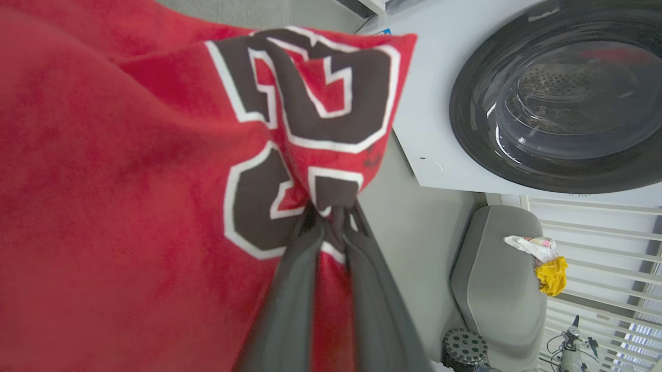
Estimate the camera's range to the point at (612, 79). Measure in meters. Use a full sentence. The point at (612, 79) is at a depth of 0.411 m.
